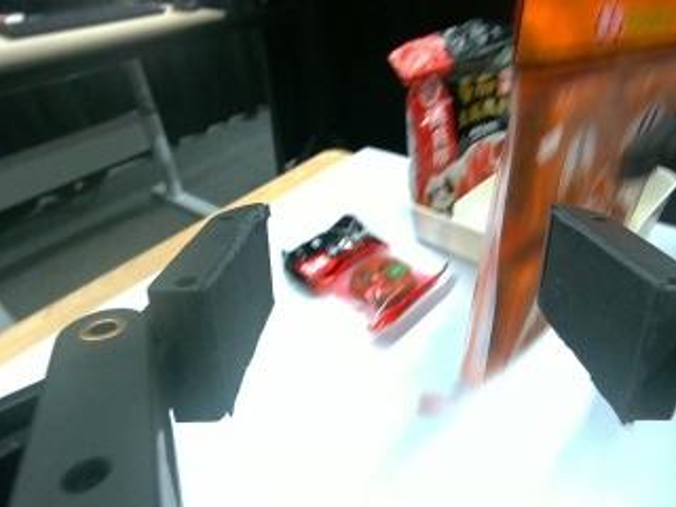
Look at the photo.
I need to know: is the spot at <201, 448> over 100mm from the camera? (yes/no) yes
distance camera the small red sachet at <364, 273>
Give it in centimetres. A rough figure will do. 45cm
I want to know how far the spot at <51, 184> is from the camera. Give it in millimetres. 1662mm
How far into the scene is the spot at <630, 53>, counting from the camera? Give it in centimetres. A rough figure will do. 18cm
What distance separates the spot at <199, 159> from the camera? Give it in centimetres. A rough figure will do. 233cm
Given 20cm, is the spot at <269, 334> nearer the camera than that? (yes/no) no
